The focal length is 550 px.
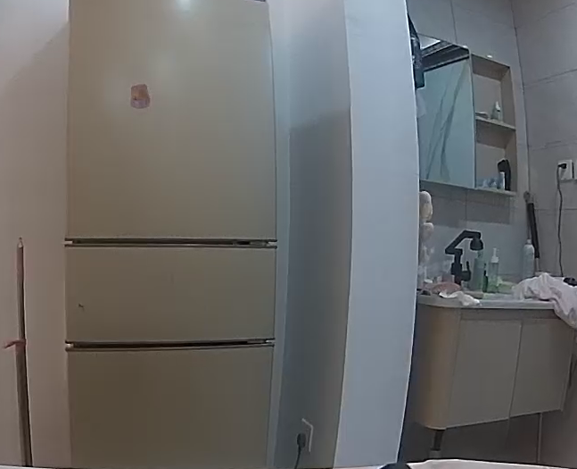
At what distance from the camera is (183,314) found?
1.277 meters

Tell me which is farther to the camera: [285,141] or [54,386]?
[285,141]

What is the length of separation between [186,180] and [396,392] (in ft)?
2.906

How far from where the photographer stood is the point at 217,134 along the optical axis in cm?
132.2

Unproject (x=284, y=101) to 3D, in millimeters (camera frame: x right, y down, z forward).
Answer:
(0, -477, 1950)

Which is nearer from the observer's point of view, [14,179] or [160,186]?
[160,186]

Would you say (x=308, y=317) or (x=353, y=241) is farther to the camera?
(x=308, y=317)

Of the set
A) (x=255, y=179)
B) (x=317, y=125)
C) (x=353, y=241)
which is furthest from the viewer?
(x=317, y=125)

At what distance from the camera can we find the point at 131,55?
1249 mm

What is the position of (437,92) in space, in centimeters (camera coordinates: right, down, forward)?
(65.3, -59.7, 222.0)

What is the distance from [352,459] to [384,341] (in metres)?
0.364

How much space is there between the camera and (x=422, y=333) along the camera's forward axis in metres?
1.708

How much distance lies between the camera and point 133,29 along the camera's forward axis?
1252 mm

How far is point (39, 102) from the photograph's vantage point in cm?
161.0

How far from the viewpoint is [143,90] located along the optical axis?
1257 millimetres

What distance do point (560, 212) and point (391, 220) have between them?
1.127 m

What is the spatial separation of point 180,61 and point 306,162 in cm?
64.7

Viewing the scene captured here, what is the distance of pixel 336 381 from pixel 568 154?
4.947 ft

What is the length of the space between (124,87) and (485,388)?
1.451 metres

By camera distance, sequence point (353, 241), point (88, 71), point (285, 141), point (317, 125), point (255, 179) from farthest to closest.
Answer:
point (285, 141)
point (317, 125)
point (353, 241)
point (255, 179)
point (88, 71)

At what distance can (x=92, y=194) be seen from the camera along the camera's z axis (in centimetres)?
120.6

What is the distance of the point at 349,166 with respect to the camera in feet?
5.169

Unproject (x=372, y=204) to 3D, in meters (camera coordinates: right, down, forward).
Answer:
(0.244, -0.089, 1.570)
